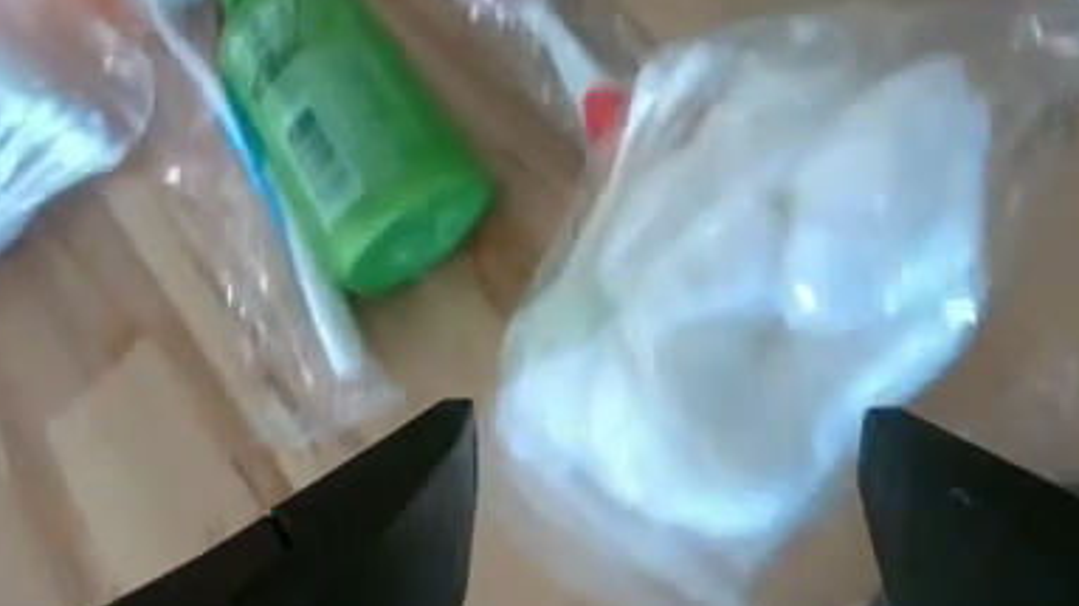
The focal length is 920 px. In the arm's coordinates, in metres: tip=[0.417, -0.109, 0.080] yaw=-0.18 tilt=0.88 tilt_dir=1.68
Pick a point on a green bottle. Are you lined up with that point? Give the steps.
Green bottle: pixel (376, 170)
Spot straight below the gripper: (768, 567)
Gap right in the image ≈ -0.067 m
Gap up in the image ≈ 0.079 m
Image right, in the arm's axes = (cos(yaw), sin(yaw)) = (cos(-0.18), sin(-0.18)) = (0.984, -0.179)
Image up, in the arm's axes = (-sin(yaw), cos(yaw)) = (0.179, 0.984)
Move = gap right · image right + gap up · image up = -0.067 · (0.984, -0.179) + 0.079 · (0.179, 0.984) = (-0.052, 0.090) m
New position = tip + move = (0.417, -0.109) + (-0.052, 0.090) = (0.365, -0.019) m
Distance to move = √((-0.052)² + 0.090²) = 0.104 m
Lined up (within 0.02 m)? 0.104 ≥ 0.02, so no
